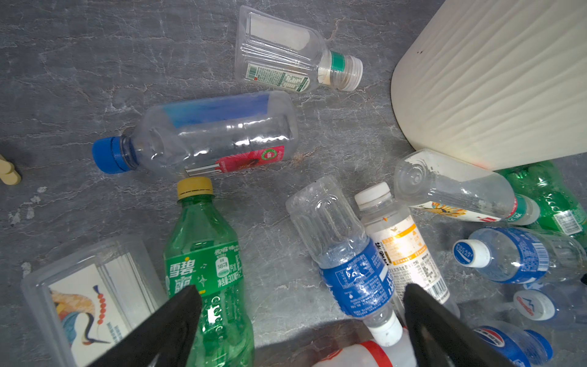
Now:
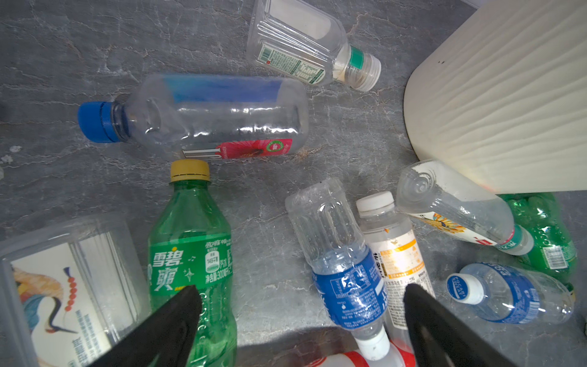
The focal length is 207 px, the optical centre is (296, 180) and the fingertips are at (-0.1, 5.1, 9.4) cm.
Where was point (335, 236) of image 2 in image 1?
[334, 230]
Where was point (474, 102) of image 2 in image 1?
[454, 85]
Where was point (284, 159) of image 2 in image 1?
[281, 165]
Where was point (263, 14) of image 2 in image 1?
[244, 37]
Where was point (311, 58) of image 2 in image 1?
[294, 69]
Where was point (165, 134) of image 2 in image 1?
[169, 157]
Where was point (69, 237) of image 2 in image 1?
[95, 258]
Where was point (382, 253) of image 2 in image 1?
[384, 241]
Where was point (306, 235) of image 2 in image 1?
[308, 234]
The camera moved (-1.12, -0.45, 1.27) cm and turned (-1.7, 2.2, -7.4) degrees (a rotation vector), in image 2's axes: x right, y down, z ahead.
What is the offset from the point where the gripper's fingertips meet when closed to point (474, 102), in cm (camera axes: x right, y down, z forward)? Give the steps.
In image 1: (454, 85)
Lens distortion: small
With the camera's turn undone = (454, 85) rotated by (1.7, -2.2, 7.4) degrees = (455, 101)
Parallax in x = 455 - 474 = -19 px
Pixels from centre = 455 - 296 = 159 px
Depth = (focal length · move right - pixels from centre · move ahead) / parallax = (207 · (-1.12) - 159 · 1.27) / (-19) = (-231.84 - 201.93) / (-19) = -433.77 / (-19) = 22.8 cm
Right of the camera ≈ 19.6 cm
Down from the camera ≈ -8.1 cm
Offset = (right, down, depth) - fingertips = (19.6, -8.1, 22.8) - (-0.1, 5.1, 9.4) = (19.7, -13.2, 13.4) cm
Between the fingers? no
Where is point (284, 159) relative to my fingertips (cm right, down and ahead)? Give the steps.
In image 1: (281, 165)
Lens distortion: small
With the camera's turn undone = (281, 165) rotated by (1.7, -2.2, 7.4) degrees = (275, 156)
Parallax in x = 275 - 284 = -9 px, too small to triangulate
Depth by eye ≈ 24.5 cm
Right of the camera = (x - centre x) · depth / focal length = (284 - 296) · 24.5 / 207 = -1.4 cm
Down from the camera = (y - centre y) · depth / focal length = (159 - 180) · 24.5 / 207 = -2.5 cm
Offset = (right, down, depth) - fingertips = (-1.4, -2.5, 24.5) - (-0.1, 5.1, 9.4) = (-1.3, -7.6, 15.1) cm
Between the fingers? no
